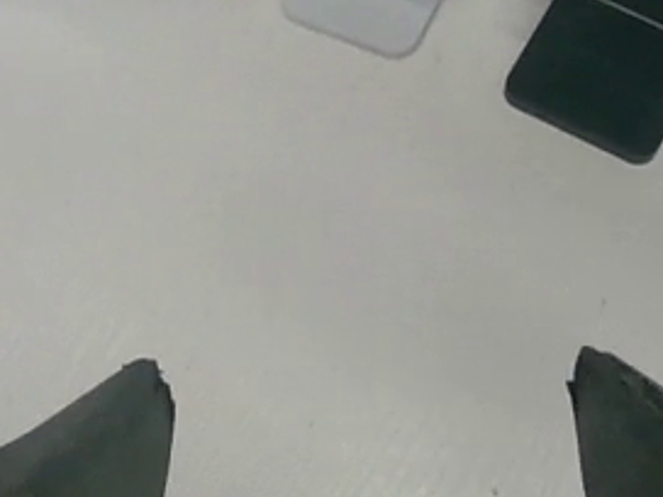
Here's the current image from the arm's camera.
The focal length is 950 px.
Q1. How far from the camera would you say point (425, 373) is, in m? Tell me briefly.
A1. In this image, the depth of point (425, 373) is roughly 0.369 meters.

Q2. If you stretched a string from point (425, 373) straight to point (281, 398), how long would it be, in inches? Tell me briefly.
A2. Between point (425, 373) and point (281, 398), the distance is 2.2 inches.

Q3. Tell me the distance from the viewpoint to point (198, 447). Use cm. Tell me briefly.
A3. Measured from the camera, point (198, 447) is 36.9 centimeters away.

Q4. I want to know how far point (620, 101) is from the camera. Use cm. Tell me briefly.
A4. Point (620, 101) has a depth from the camera of 39.2 centimeters.

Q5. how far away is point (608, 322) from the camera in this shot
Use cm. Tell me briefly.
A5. Point (608, 322) is at a depth of 36.8 centimeters.

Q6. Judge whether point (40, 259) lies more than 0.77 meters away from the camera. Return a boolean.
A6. false

